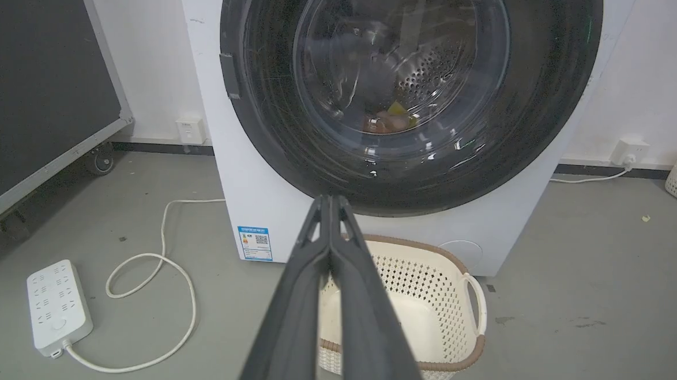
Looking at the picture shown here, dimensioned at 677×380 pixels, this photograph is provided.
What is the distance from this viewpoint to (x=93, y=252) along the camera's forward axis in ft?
2.46

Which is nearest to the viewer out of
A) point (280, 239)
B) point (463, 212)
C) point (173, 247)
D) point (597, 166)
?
point (463, 212)

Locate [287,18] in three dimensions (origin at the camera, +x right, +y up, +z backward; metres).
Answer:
(-0.070, 0.239, -0.385)

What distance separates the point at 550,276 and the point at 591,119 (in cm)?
66.2

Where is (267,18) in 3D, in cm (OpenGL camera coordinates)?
(-9.5, 23.1, -37.3)

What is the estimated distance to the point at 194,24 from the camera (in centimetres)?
39.4

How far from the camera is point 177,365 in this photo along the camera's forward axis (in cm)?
52.6

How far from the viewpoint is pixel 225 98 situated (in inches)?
17.85

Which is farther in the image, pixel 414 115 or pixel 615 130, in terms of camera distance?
pixel 615 130

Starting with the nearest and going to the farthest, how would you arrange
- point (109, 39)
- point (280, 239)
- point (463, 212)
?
1. point (463, 212)
2. point (280, 239)
3. point (109, 39)

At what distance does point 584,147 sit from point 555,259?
576 mm

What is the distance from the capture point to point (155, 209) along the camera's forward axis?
2.959 ft

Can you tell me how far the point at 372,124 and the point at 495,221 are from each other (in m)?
0.32

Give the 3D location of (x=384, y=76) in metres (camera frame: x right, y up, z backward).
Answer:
(0.075, 0.186, -0.459)

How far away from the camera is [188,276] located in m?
0.69

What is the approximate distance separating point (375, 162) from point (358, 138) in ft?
0.18

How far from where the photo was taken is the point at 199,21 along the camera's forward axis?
15.45 inches

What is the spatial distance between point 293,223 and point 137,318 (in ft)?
1.31

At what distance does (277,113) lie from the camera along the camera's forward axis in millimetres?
443

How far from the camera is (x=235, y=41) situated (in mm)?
380

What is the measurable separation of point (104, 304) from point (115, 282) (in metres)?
0.06

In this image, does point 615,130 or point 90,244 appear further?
point 615,130
